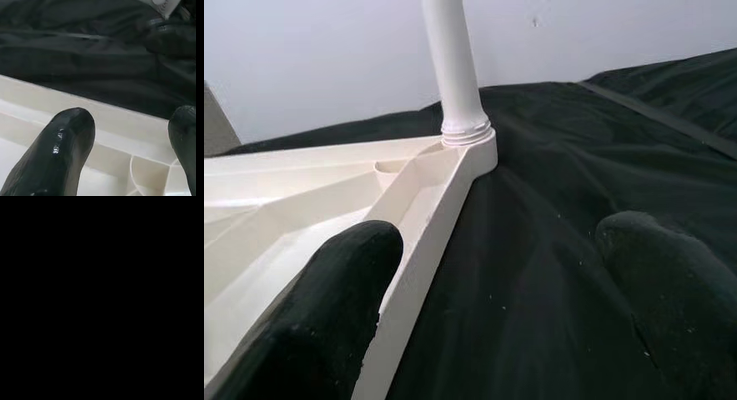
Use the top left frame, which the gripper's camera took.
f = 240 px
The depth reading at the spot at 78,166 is 80 millimeters.
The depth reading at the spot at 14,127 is 256 millimeters.
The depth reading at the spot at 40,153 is 65 millimeters.
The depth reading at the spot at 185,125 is 86 millimeters.
